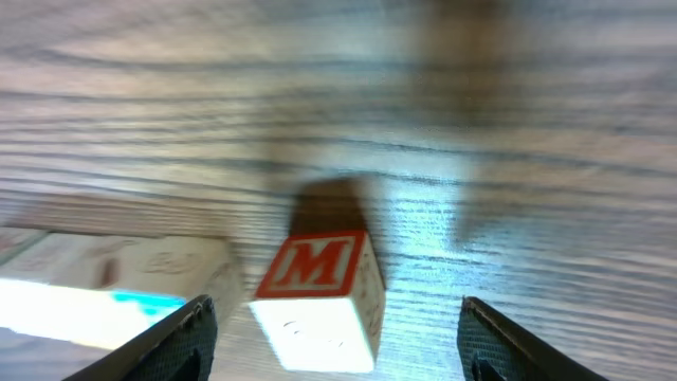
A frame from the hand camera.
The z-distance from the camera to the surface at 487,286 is 4in.
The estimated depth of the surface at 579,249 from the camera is 4in.
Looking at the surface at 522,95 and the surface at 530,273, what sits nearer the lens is the surface at 522,95.
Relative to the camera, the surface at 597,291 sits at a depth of 4in.
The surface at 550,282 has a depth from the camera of 4in.
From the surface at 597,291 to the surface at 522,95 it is 3in.
